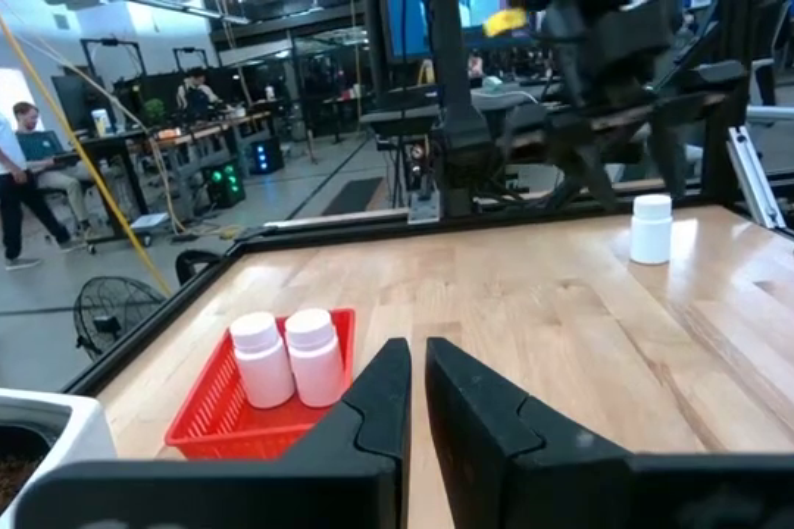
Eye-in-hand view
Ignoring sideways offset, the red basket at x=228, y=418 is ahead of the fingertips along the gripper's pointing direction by 8.1 inches.
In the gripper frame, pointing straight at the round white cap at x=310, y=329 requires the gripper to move down.
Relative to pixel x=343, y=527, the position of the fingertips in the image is higher.
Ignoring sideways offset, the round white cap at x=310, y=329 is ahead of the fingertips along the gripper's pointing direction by 8.8 inches.
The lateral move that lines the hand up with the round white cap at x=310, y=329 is 2.1 inches to the left.
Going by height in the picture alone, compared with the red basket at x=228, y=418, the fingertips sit higher.
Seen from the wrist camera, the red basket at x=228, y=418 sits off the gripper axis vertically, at 6.9 inches down.
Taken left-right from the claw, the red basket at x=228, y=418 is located 4.6 inches to the left.
